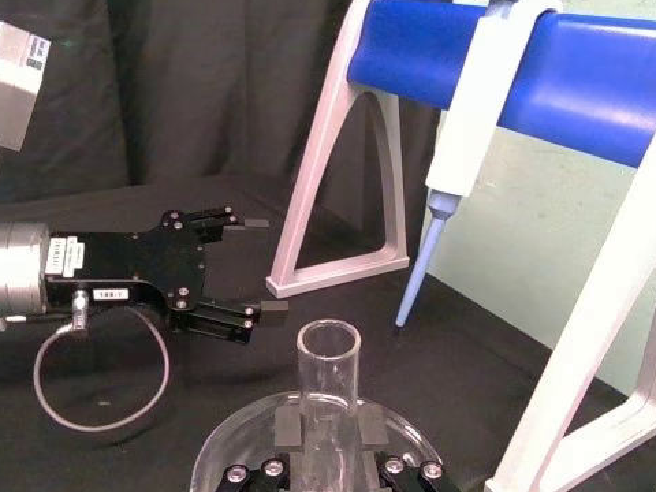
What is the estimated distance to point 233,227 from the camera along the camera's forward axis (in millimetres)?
393

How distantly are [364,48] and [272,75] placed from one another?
0.368 m

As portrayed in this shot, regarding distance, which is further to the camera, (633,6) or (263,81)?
(263,81)

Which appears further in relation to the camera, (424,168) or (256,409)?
(424,168)

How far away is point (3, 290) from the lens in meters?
0.297

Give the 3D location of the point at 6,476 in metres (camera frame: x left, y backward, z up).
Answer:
(0.199, -0.315, -0.143)

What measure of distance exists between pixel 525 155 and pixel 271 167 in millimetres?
384

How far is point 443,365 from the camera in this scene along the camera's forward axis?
460 millimetres

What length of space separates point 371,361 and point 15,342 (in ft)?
0.979

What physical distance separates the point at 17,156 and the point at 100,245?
429 millimetres

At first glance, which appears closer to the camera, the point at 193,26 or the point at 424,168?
the point at 193,26

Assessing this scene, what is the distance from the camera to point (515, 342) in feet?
1.627

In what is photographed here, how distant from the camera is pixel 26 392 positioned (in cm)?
37.9

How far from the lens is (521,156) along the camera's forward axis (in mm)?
818

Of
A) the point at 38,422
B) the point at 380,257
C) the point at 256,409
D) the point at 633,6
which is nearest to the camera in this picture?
the point at 256,409

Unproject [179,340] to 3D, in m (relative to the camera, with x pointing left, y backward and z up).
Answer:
(0.126, -0.449, -0.081)

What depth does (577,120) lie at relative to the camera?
12.01 inches

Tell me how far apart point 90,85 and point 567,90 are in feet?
1.880

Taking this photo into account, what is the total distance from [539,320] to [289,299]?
497mm

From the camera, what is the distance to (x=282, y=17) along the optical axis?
75.8 cm

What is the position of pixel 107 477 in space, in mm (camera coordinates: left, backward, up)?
(137, -322, -145)

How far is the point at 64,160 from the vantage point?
69.3cm

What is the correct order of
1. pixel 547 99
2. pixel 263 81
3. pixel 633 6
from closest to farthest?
pixel 547 99 → pixel 633 6 → pixel 263 81
